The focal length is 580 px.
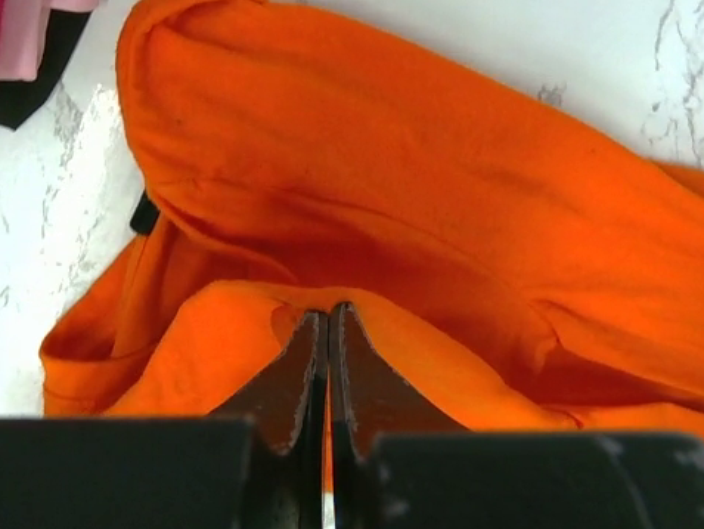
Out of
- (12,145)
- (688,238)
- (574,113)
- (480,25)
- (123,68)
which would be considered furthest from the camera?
(688,238)

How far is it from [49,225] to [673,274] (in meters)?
0.288

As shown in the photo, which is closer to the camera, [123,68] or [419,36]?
[123,68]

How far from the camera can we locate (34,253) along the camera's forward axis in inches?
8.92

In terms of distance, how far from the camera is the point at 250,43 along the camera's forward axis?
0.200 meters

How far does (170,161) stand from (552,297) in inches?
7.31

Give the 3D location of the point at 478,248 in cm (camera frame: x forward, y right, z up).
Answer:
(25.7, 5.6, 0.7)

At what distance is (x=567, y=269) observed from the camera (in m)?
0.274

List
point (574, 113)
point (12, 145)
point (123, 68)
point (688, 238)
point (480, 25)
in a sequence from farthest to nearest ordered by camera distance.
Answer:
point (688, 238) > point (574, 113) > point (480, 25) > point (12, 145) > point (123, 68)

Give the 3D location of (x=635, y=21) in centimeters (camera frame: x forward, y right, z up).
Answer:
(24.9, 12.3, 10.5)

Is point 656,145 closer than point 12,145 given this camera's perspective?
No

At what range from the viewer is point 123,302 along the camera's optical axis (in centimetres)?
22.3

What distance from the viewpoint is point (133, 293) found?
0.220m

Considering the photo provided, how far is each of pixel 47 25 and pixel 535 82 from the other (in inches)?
7.59

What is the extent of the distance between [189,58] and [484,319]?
0.559ft

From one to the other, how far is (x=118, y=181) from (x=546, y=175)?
0.586 feet

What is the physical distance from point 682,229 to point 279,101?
0.673ft

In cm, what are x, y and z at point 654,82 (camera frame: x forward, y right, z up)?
(26.0, 13.7, 8.2)

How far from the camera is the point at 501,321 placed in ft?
0.901

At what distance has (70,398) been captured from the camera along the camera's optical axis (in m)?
0.228

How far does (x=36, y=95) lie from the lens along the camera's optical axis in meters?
0.203

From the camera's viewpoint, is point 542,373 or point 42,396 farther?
point 542,373

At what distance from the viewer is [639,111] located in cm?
26.3
